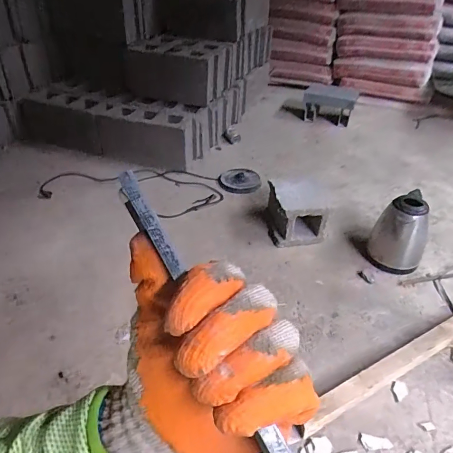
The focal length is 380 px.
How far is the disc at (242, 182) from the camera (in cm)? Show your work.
Edge pixels: (217, 181), (261, 181)
True span ≈ 17.4 cm
Apparent span = 261 - 217 = 44 px
Depth = focal length * true span / apparent span = 380 * 17.4 / 44 = 150.3 cm
